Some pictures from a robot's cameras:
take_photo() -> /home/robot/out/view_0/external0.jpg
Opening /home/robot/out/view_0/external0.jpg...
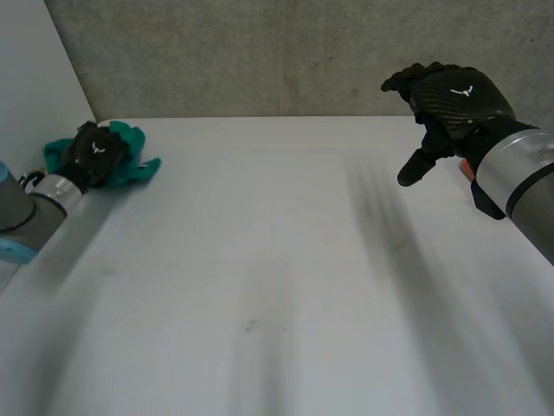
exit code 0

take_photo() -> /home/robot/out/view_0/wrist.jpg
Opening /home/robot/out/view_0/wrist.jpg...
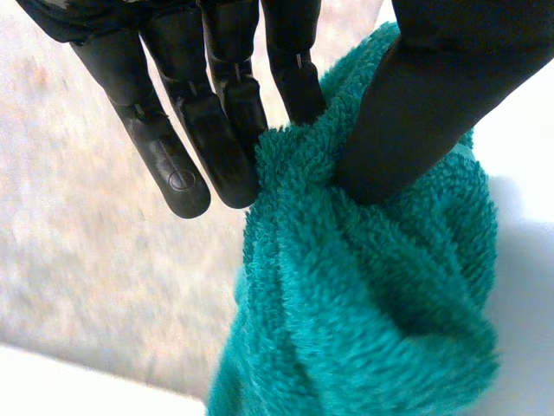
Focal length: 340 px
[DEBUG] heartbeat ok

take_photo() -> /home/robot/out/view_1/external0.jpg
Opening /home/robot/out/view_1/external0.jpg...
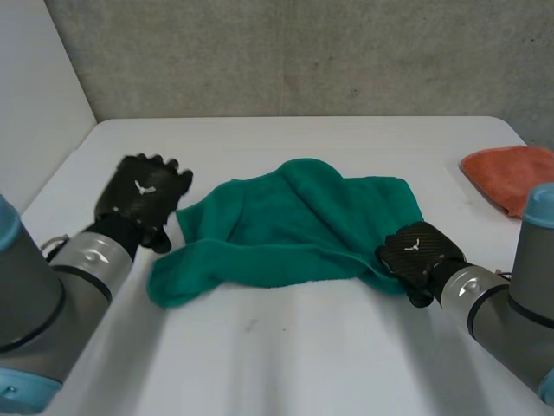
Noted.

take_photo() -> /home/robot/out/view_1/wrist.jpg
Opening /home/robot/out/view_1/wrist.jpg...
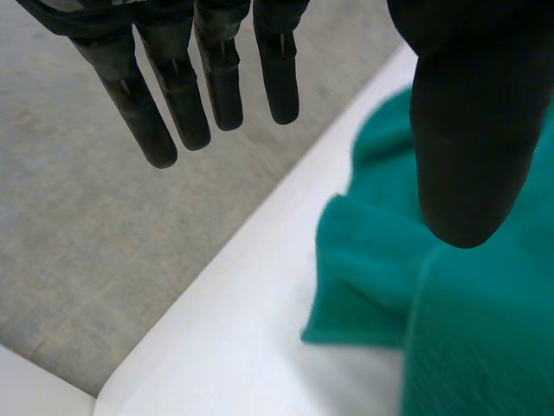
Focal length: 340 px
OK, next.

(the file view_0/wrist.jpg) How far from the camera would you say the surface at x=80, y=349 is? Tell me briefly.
I'd estimate 415 mm.
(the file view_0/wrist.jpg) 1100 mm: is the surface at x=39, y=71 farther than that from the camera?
No.
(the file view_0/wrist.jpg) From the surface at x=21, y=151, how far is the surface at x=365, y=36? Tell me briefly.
Roughly 537 mm.
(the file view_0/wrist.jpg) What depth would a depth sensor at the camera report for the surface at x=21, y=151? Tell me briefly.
Estimated at 421 mm.
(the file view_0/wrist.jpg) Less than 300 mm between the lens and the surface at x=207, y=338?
No.
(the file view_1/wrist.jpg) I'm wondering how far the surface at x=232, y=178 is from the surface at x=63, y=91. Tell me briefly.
335 mm
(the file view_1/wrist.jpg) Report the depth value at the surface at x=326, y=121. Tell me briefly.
It's about 781 mm away.
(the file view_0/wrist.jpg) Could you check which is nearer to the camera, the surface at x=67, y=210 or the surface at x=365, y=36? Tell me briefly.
The surface at x=67, y=210 is in front.
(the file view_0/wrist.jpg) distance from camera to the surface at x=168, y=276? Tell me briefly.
The camera is 450 mm from the surface at x=168, y=276.
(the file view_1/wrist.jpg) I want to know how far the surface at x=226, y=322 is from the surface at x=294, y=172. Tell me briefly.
Around 369 mm.
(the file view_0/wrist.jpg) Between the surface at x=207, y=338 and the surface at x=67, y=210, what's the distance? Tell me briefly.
Best guess: 245 mm.
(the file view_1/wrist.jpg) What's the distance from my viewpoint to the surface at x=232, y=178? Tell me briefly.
712 mm from the camera.
